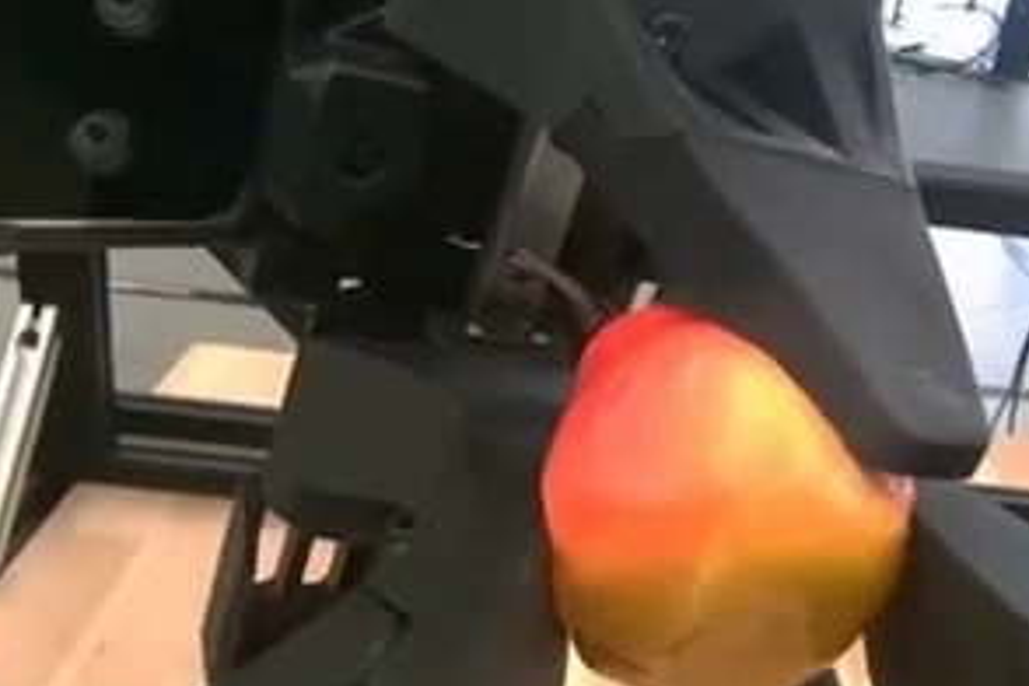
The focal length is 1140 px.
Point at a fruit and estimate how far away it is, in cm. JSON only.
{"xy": [708, 519], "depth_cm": 8.3}
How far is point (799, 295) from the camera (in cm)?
9.5
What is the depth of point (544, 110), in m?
0.122
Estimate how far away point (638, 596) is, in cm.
8.5
